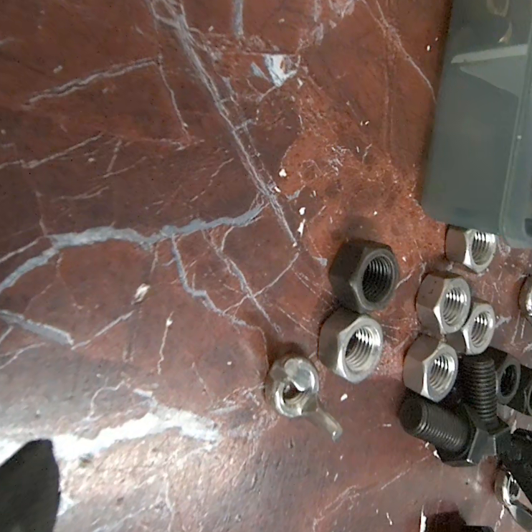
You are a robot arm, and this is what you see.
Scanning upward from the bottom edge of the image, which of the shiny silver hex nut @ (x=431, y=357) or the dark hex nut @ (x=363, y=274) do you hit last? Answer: The dark hex nut.
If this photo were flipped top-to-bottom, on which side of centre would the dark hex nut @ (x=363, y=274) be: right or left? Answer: Right.
